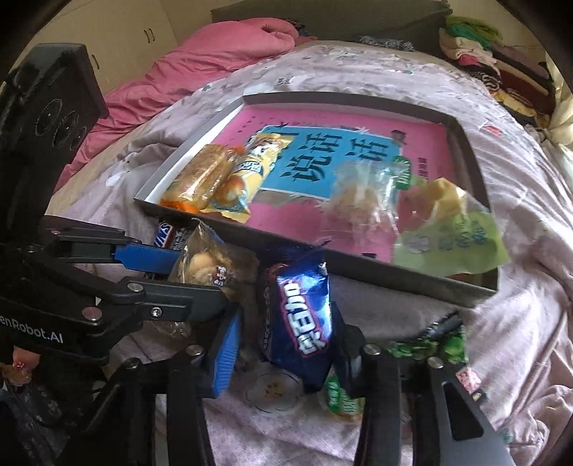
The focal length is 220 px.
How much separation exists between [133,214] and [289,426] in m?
0.23

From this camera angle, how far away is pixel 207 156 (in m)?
0.20

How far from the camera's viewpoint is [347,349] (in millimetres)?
77

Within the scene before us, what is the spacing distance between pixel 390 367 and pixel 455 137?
25.0cm

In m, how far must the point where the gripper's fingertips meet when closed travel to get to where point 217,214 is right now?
0.08

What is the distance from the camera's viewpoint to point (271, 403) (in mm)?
104

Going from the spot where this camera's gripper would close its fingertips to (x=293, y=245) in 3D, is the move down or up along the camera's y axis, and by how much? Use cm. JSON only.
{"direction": "up", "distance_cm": 4.0}

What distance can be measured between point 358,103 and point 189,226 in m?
0.24

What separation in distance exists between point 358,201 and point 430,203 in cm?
5.2

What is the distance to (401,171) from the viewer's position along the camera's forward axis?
16.8cm

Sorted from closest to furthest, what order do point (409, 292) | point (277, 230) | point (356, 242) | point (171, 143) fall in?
point (409, 292), point (356, 242), point (277, 230), point (171, 143)

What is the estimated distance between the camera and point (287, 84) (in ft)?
1.09

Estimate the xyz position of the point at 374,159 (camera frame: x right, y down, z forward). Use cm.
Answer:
(8.4, -8.5, 18.1)

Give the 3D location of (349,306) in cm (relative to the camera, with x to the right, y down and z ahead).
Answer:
(3.8, 3.2, 12.1)

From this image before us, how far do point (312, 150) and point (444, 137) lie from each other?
159 mm

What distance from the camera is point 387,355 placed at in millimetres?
71

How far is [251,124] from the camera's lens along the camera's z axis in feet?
0.85

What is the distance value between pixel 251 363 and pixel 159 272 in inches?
3.39

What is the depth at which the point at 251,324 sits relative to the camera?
12.6cm

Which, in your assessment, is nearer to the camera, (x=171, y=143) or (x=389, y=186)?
(x=389, y=186)

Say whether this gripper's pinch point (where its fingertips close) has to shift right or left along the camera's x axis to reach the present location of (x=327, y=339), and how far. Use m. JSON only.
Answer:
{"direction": "right", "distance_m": 0.018}

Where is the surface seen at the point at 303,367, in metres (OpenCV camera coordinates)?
(0.009, 0.051, 0.086)

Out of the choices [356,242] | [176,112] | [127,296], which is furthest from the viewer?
[176,112]

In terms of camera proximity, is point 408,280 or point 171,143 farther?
point 171,143

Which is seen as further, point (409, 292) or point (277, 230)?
point (277, 230)

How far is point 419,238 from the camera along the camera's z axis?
12.2cm

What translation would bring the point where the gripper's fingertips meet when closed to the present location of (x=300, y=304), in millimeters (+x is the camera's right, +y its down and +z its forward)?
(6, -14, -39)
